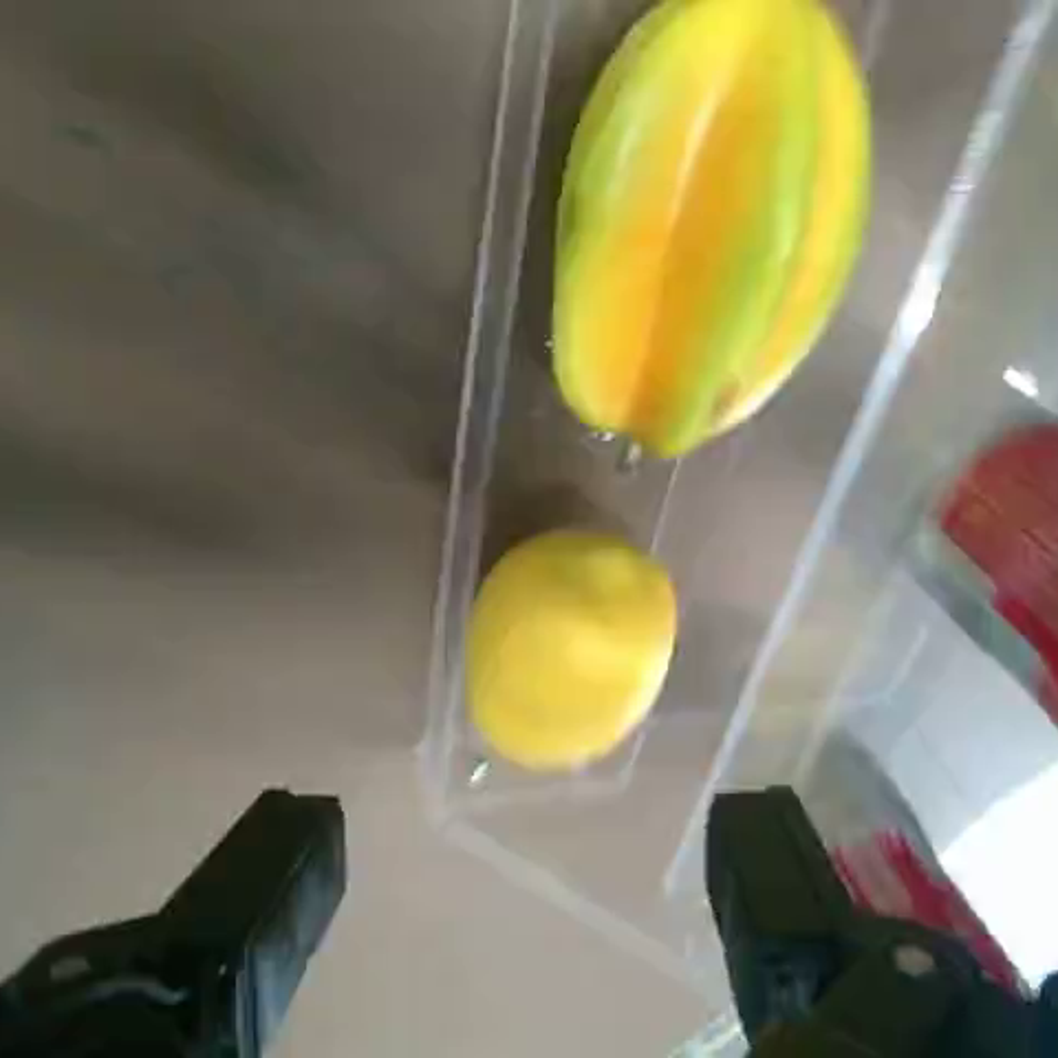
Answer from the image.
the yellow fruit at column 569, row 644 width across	2.5 in.
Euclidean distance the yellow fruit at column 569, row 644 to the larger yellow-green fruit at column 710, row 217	4.9 in.
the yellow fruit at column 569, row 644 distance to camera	9.7 in.
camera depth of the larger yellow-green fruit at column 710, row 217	6.9 in.
